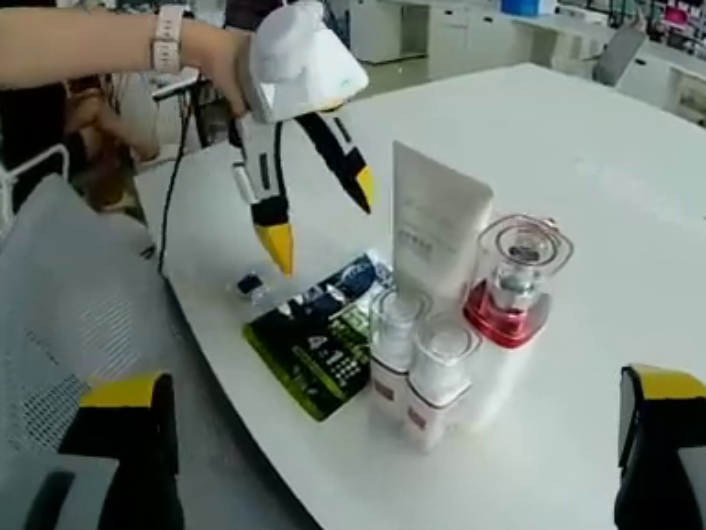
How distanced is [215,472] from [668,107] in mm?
2611

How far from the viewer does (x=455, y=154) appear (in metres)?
0.555

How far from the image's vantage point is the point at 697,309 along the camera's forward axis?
0.949ft

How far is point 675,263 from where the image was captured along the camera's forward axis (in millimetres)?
343

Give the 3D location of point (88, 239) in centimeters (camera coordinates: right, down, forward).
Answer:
(-24.6, -1.3, 29.8)

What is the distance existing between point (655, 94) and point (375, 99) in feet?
6.192

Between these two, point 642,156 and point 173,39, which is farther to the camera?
point 642,156

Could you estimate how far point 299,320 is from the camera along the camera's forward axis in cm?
33.8

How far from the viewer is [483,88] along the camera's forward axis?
2.633 ft

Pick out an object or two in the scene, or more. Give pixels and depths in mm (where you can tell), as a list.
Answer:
- tube [439, 224]: 178 mm
- sachet [319, 334]: 325 mm
- red-based jar [518, 288]: 160 mm
- mesh chair [54, 316]

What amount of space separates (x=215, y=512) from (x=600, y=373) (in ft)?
1.039

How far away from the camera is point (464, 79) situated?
0.861 m

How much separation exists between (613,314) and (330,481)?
0.289 m

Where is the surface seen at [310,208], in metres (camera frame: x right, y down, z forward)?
(-0.052, -0.069, 0.467)

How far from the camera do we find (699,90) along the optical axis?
2295mm

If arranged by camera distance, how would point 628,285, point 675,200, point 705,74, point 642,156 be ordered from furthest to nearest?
1. point 705,74
2. point 642,156
3. point 675,200
4. point 628,285

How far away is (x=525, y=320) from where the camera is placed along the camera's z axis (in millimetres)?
169

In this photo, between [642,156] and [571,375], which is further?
[642,156]
